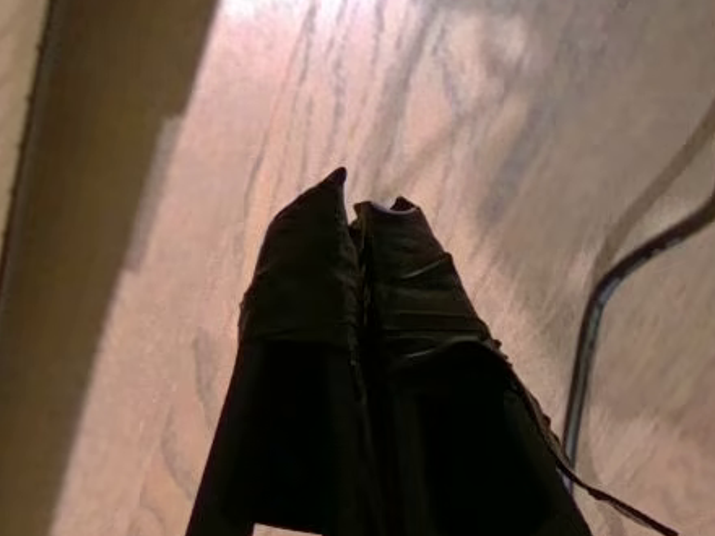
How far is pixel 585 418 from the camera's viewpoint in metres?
0.58

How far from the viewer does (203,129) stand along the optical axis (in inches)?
19.67

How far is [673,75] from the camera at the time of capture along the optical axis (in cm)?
47.7

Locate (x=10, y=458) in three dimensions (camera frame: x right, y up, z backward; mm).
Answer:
(-213, -117, -636)

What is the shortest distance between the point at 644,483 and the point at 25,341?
0.35 metres

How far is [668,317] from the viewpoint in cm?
54.5

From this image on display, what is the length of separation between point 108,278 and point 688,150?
290 millimetres

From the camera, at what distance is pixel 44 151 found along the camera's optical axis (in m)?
0.51

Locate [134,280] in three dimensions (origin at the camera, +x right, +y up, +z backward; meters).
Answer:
(-0.117, -0.006, -0.550)

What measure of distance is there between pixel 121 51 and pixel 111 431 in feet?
0.79

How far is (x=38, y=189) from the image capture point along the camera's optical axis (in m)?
0.52

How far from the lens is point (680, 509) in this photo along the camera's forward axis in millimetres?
613

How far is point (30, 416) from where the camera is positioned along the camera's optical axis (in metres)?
0.61

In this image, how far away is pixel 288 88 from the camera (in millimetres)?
488

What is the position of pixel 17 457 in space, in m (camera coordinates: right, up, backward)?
(-0.209, -0.116, -0.635)
